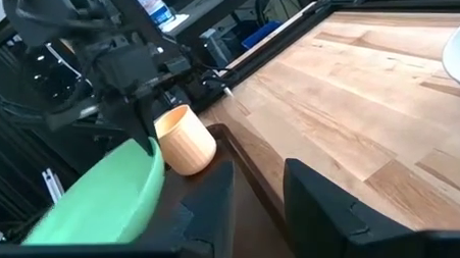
Operator: Quick check: is the gripper on the right side of the green plate seen at column 100, row 215?
Robot: Yes
Operator: How should the gripper move laterally to back off from the cup: to the right or to the left?
Robot: Right
Operator: From what you can see on screen, is the cup up or down from the green plate seen at column 100, row 215?
Robot: Up
Operator: i'm wondering: would 40 inches forward take the fingertips past the cup?
Robot: Yes
